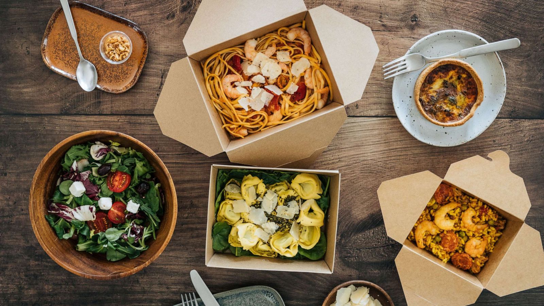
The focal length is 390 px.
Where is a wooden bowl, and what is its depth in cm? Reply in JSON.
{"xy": [68, 246], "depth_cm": 54.5}
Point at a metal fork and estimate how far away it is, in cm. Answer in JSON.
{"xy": [423, 61], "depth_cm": 56.4}
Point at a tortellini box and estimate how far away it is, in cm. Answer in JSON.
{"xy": [272, 219], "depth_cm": 55.3}
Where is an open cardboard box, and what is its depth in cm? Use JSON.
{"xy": [277, 262], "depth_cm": 54.6}
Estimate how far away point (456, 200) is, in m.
0.567
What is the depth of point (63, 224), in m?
0.547
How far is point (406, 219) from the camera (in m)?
0.519
